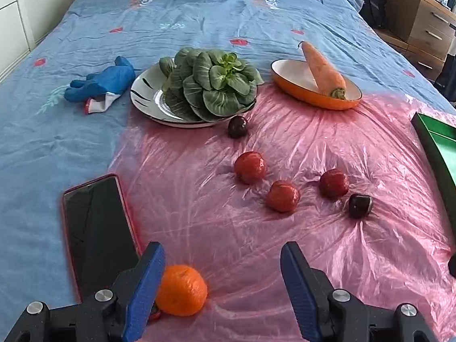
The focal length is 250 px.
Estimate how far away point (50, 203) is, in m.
0.238
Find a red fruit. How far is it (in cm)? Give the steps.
Position in the image: (249, 167)
Opposite edges: (243, 153), (257, 181)
Size in pixels = sqrt((257 - 243)**2 + (181 - 153)**2) = 31 px
Physical size ~ 3.2 cm
Depth = focal length * physical size / size in pixels = 250 * 3.2 / 31 = 25.8 cm
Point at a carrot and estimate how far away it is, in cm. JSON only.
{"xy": [330, 79], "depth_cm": 35.9}
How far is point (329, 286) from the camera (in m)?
0.078
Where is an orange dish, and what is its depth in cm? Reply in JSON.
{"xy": [291, 74], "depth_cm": 42.6}
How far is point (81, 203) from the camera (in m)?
0.238
